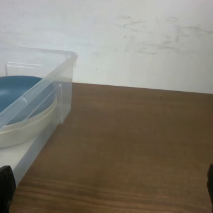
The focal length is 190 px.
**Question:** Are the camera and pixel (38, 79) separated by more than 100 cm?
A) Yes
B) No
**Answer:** B) No

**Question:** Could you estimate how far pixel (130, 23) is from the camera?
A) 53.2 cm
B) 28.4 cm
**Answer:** A) 53.2 cm

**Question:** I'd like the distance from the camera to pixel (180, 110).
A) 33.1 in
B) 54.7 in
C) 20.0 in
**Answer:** C) 20.0 in

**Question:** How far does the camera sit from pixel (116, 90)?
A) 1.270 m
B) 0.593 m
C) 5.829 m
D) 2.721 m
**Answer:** B) 0.593 m

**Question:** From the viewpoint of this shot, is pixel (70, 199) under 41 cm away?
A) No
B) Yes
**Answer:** B) Yes

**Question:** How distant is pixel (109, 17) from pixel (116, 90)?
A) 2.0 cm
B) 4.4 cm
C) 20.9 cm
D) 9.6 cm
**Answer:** C) 20.9 cm

